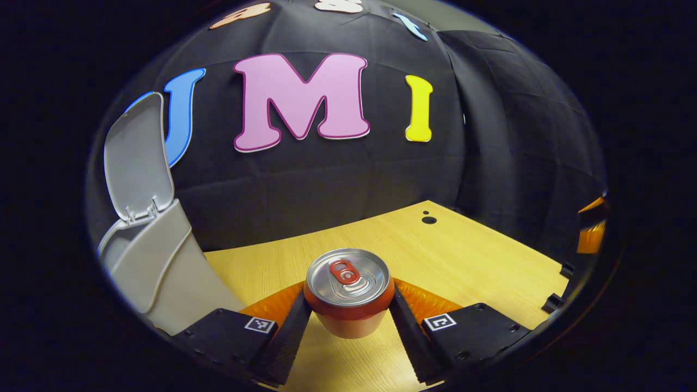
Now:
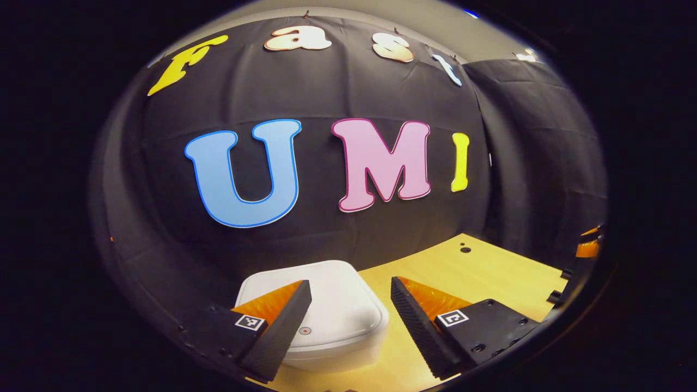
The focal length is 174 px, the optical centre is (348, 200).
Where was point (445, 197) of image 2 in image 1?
[398, 149]
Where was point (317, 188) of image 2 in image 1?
[213, 129]
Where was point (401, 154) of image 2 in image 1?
[320, 84]
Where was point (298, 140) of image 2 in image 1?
[201, 84]
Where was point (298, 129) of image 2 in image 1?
[202, 74]
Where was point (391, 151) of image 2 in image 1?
[306, 81]
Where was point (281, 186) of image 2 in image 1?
[180, 132]
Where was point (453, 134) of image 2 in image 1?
[407, 76]
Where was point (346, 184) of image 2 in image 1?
[242, 119]
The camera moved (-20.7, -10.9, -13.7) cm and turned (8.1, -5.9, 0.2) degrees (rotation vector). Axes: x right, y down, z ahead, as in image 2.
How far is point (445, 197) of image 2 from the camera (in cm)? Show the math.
Same point in image 1: (398, 149)
Lens distortion: too large to triangulate
Depth ≈ 67.8 cm
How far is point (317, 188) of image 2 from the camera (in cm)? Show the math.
Same point in image 1: (213, 129)
Lens distortion: too large to triangulate
Depth ≈ 48.7 cm
